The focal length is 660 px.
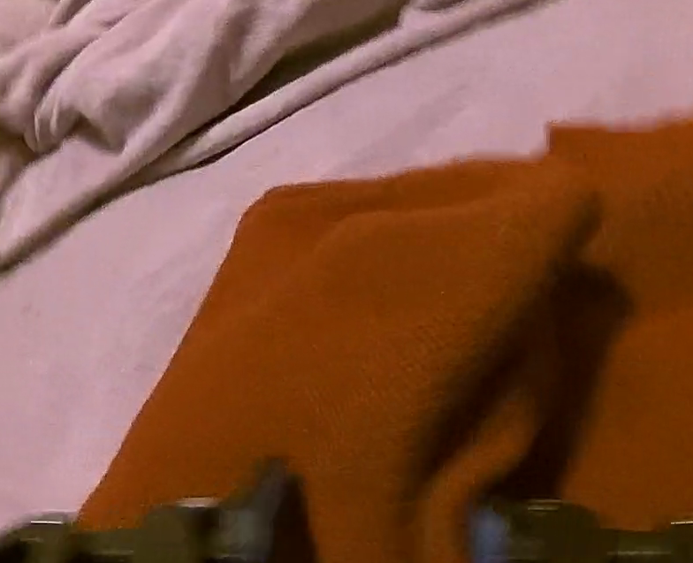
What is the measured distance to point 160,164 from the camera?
0.525 meters

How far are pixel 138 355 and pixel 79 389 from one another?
5.2 centimetres

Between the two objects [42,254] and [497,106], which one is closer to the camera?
[497,106]

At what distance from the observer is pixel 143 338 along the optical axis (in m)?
0.362

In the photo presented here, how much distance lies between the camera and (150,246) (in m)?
0.444

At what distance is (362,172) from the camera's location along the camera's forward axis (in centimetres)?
33.4

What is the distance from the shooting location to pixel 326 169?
36.1cm

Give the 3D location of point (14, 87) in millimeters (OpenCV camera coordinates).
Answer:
(-344, -204, 603)

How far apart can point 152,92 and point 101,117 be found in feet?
0.214

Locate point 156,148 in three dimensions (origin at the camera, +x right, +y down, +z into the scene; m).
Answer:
(-0.155, -0.109, 0.514)

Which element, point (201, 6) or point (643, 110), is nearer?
point (643, 110)

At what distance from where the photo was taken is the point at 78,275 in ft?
1.630

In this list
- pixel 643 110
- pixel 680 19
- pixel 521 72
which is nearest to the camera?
pixel 643 110

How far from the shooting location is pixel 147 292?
0.399 meters

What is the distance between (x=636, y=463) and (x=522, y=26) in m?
0.283

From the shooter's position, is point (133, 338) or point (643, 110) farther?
point (133, 338)

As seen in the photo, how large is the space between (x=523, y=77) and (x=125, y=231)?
322 mm

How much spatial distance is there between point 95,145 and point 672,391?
544 mm

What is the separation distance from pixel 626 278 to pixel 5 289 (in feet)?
1.982

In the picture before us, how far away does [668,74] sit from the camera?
24.8 cm

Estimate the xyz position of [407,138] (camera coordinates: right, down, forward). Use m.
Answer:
(0.031, -0.074, 0.333)

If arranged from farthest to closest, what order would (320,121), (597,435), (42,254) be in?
(42,254) → (320,121) → (597,435)

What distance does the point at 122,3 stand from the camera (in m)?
0.648
